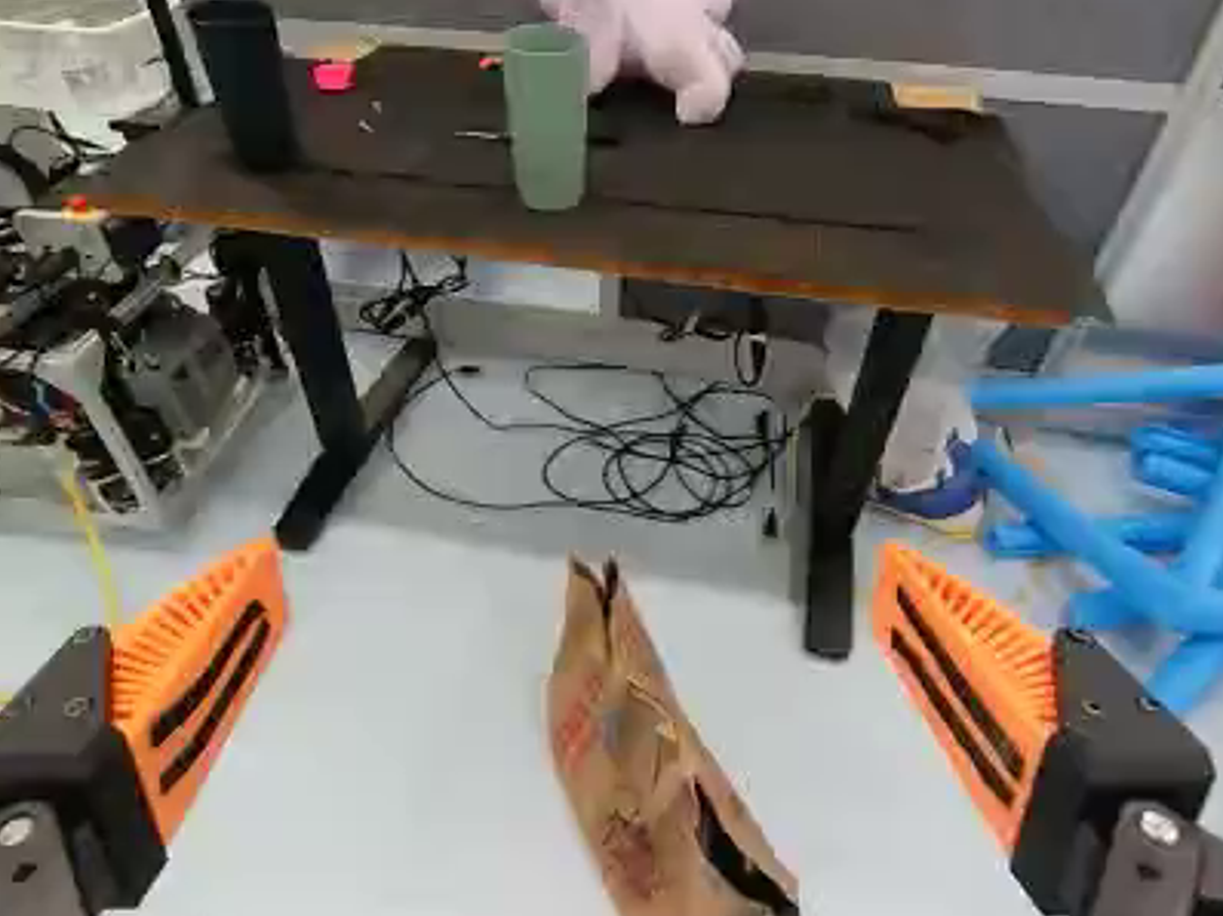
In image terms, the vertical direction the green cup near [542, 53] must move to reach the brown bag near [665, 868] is down.
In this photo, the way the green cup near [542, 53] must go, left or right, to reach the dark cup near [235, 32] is left.
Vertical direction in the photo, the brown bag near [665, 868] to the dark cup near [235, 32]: up.
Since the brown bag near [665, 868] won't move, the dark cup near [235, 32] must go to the right in the image to meet it.
